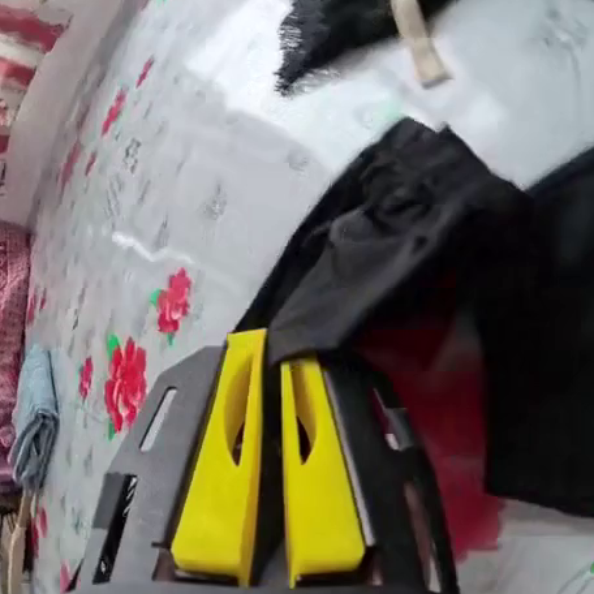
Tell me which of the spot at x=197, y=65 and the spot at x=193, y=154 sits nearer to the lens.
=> spot at x=193, y=154
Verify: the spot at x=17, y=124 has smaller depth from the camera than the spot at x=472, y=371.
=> nope
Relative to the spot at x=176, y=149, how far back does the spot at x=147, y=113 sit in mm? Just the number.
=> 140
